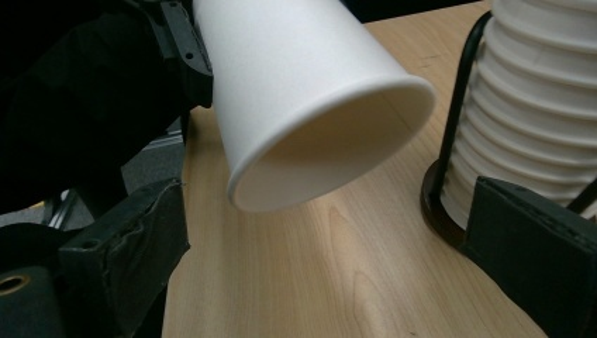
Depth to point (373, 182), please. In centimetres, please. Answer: ~25.7 cm
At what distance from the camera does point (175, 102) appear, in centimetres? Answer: ~27.6 cm
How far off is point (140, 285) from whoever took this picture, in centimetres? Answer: ~6.4 cm
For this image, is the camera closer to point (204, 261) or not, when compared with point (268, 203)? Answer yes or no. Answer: No
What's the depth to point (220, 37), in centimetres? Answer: ~11.1 cm
